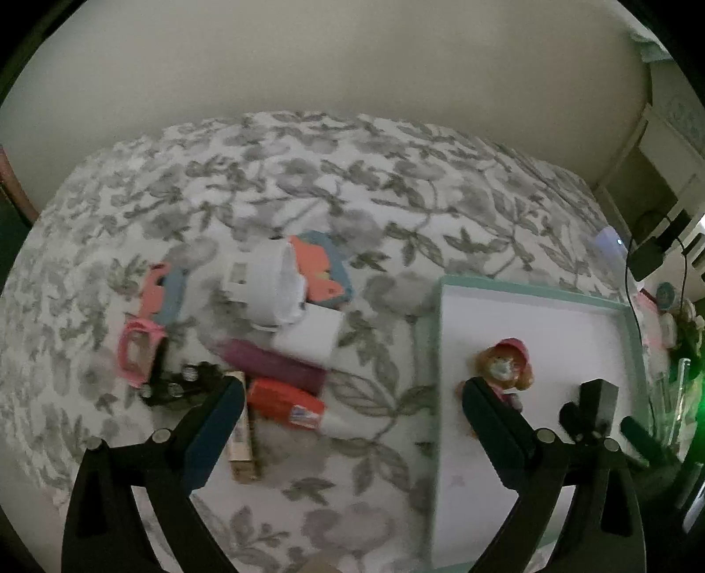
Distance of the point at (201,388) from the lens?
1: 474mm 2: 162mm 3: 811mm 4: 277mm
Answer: 2
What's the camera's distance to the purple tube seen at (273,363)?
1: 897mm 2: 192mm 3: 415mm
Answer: 2
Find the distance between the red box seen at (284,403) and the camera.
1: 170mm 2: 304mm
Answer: 1
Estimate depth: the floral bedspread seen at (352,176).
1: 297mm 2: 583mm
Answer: 1
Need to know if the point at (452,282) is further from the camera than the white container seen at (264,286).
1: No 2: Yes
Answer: 2
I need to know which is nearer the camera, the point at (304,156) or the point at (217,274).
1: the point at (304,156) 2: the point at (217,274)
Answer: 2
